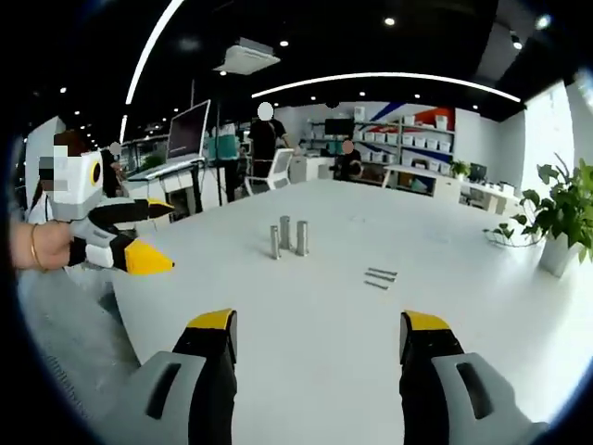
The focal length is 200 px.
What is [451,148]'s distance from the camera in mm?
3638

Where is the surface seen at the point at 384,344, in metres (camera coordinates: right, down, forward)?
(0.089, 0.139, 0.188)

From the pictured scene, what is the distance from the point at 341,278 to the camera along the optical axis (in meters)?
0.32

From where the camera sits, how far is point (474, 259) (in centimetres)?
37.6

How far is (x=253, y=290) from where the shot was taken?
0.893 feet

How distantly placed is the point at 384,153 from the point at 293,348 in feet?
16.48

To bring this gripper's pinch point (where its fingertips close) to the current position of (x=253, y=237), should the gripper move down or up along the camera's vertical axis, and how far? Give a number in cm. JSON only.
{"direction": "up", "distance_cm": 3.5}

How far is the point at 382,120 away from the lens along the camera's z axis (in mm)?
4246

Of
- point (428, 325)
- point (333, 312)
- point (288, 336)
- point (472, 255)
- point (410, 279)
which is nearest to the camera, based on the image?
point (428, 325)

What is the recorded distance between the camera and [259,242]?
423 millimetres

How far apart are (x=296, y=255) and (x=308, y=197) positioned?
1.696 ft

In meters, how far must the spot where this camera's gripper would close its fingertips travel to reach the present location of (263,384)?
0.10

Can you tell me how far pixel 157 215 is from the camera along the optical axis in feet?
0.72

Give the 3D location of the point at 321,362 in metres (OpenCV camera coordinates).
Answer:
(0.013, 0.142, 0.168)

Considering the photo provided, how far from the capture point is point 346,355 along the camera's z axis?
0.18 metres

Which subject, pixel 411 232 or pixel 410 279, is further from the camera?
pixel 411 232

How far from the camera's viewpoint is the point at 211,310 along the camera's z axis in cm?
22.2

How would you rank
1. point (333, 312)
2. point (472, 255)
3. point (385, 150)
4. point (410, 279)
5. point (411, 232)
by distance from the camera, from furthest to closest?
point (385, 150) > point (411, 232) > point (472, 255) > point (410, 279) > point (333, 312)

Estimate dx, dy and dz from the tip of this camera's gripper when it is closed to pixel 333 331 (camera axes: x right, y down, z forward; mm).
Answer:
(26, 65, 86)

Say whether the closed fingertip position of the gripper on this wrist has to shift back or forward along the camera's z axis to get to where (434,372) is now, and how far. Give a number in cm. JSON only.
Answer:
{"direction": "back", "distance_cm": 8.2}

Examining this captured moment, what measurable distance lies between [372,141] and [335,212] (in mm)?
4584

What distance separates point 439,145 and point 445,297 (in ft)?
16.58

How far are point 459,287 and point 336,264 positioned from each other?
0.820 feet

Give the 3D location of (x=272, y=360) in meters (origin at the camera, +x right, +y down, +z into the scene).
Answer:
(-0.037, 0.139, 0.167)

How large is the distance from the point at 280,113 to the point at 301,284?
6426mm

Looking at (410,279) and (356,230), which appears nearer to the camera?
(410,279)
